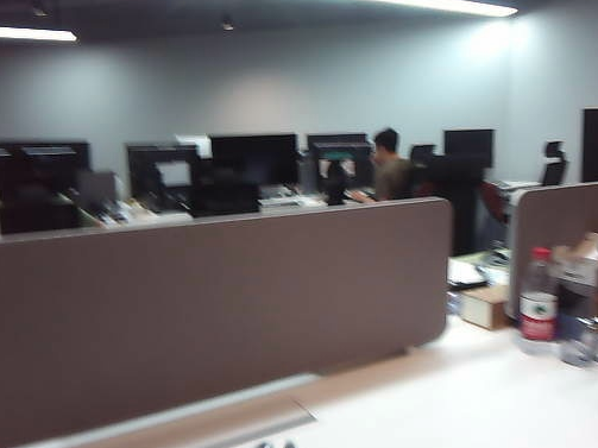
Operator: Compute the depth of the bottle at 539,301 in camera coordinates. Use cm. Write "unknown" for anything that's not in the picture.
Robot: 112.9
